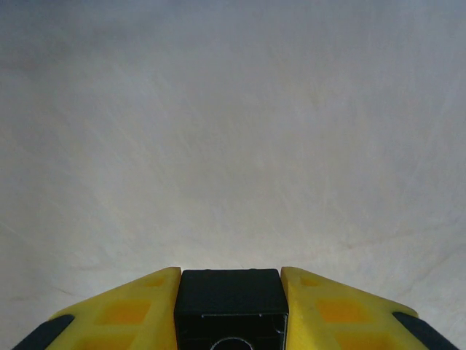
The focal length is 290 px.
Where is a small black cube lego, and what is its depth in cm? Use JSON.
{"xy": [231, 302], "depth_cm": 8.0}
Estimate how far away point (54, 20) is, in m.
0.13
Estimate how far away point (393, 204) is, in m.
0.15
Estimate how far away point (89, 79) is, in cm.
13.3
